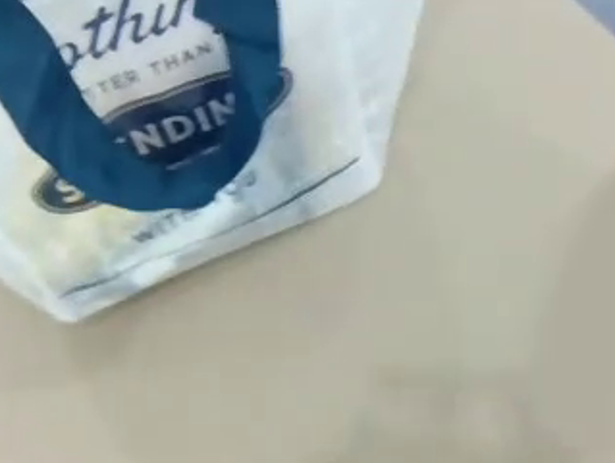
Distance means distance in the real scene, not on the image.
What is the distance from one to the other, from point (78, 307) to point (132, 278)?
45mm

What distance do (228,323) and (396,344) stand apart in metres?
0.114

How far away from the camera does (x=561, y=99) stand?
1.658ft

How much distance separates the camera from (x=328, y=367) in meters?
0.455

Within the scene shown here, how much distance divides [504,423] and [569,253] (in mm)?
128

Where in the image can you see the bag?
[126,89]

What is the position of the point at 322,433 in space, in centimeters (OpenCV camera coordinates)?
(0.9, 13.0, 44.0)

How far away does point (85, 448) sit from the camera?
1.467 ft

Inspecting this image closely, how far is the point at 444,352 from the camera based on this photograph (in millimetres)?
451

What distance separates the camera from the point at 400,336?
1.500ft

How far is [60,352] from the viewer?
0.472 m

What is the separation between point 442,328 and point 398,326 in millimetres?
30

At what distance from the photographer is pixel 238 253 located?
487mm

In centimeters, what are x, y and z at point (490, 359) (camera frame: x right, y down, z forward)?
(12.1, 8.4, 44.7)

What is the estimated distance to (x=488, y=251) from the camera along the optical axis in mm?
471
